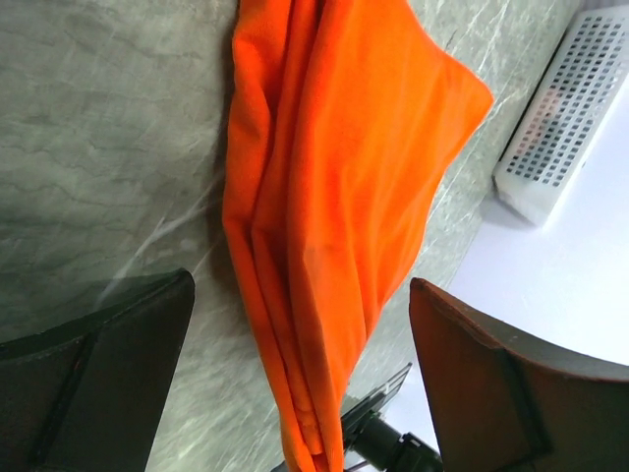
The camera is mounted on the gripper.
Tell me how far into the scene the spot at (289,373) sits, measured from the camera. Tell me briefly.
Maybe 0.142 metres.

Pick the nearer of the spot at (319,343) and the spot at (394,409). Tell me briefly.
The spot at (319,343) is closer to the camera.

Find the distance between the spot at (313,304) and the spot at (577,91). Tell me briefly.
approx 0.601 metres

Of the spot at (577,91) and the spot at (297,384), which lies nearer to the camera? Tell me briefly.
It's the spot at (297,384).

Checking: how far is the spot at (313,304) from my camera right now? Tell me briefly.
Approximately 0.138 metres.

